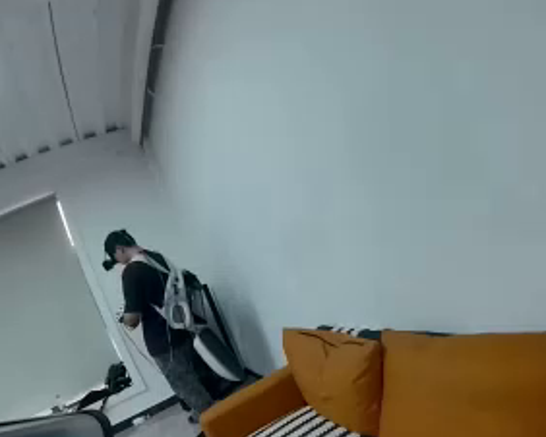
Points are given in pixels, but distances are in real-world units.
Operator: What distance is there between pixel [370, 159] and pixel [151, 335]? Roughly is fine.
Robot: 1.7 m.
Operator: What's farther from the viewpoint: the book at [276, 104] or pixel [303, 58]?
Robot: No book in this image.
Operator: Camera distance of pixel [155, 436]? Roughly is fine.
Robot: 1.9 m.
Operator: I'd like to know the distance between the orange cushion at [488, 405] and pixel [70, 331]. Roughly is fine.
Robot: 3.3 m.
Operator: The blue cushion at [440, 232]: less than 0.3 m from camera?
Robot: No blue cushion visible.
